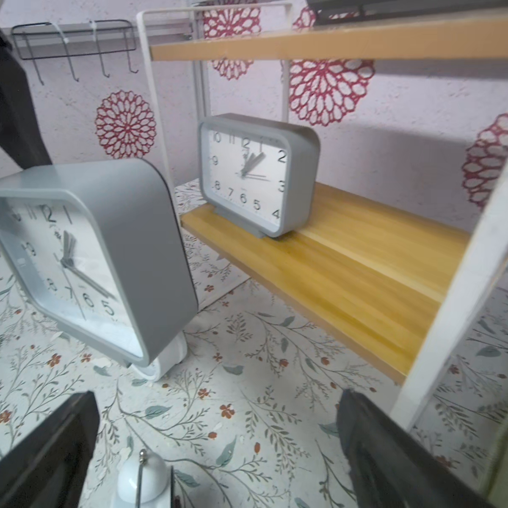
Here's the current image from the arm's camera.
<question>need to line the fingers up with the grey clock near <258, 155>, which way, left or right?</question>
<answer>right</answer>
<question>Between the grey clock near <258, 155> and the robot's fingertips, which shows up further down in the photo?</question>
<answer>the robot's fingertips</answer>
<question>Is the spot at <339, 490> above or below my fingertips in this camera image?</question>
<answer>below</answer>
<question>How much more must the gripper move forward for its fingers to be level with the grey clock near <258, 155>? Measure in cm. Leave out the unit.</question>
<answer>23</answer>
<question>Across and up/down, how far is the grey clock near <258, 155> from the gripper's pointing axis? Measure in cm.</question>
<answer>4 to the right, 4 up</answer>
